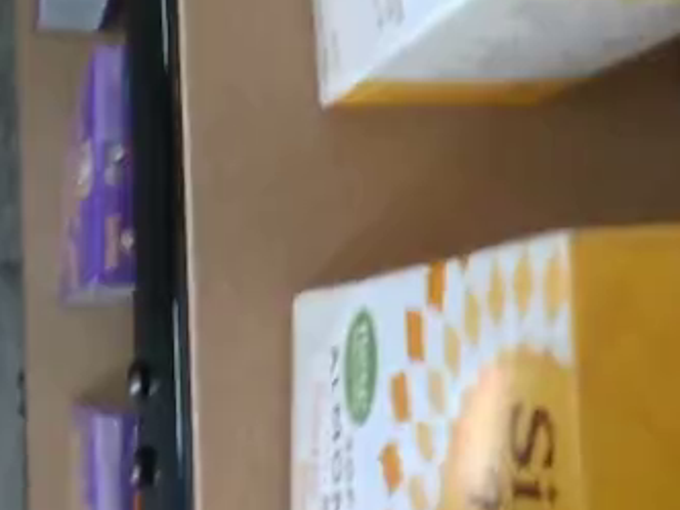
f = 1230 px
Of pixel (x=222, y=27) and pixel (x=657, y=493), pixel (x=657, y=493) is higher.
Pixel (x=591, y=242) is 13.5 centimeters above the shelf.
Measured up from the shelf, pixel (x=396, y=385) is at 7.6 centimeters.
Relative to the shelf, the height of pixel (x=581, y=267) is 13.5 centimeters.
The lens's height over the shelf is 25.9 centimeters.
